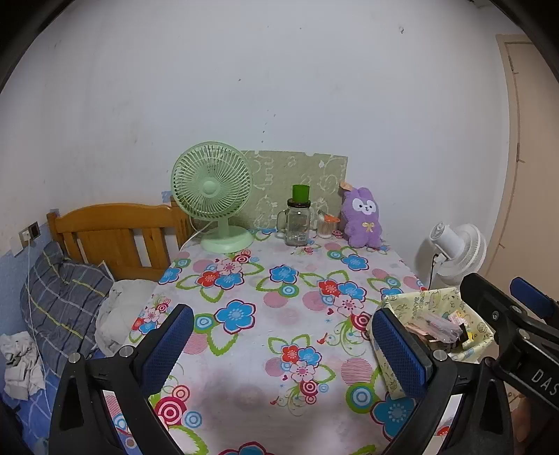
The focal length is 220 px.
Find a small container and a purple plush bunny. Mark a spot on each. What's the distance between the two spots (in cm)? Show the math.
Small container: at (293, 220), depth ~ 65.0 cm
Purple plush bunny: at (360, 210), depth ~ 68.2 cm
Difference in the image plane ~ 22.8 cm
Depth difference = 68.2 - 65.0 = 3.2 cm
Straight-line distance = sqrt(difference in the image plane**2 + depth difference**2) = sqrt(22.8**2 + 3.2**2) = 23.0 cm
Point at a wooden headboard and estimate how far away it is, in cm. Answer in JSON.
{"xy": [103, 228], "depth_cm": 70.7}
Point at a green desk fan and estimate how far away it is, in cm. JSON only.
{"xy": [212, 176], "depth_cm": 48.3}
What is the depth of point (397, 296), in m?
0.320
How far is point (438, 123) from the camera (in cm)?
61.9
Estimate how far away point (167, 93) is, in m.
0.540
